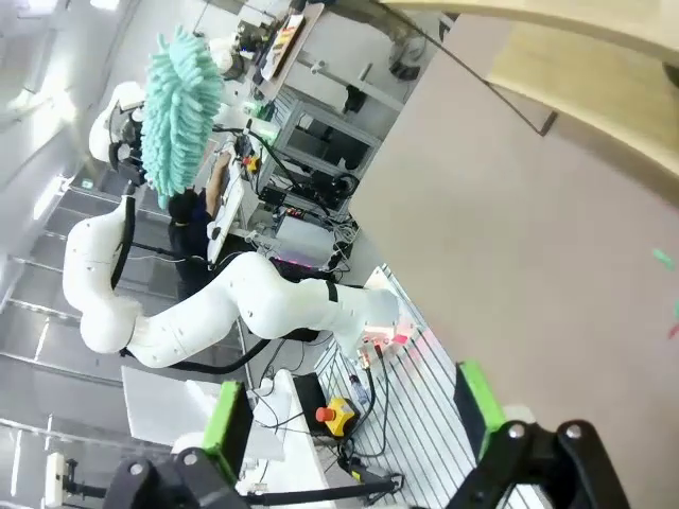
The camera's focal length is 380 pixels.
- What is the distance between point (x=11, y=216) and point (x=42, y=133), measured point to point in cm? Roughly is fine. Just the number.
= 88
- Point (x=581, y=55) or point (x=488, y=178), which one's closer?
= point (x=581, y=55)
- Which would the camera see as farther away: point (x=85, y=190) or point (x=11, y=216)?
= point (x=85, y=190)
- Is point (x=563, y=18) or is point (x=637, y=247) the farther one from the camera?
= point (x=637, y=247)
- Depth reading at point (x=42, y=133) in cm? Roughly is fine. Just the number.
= 274
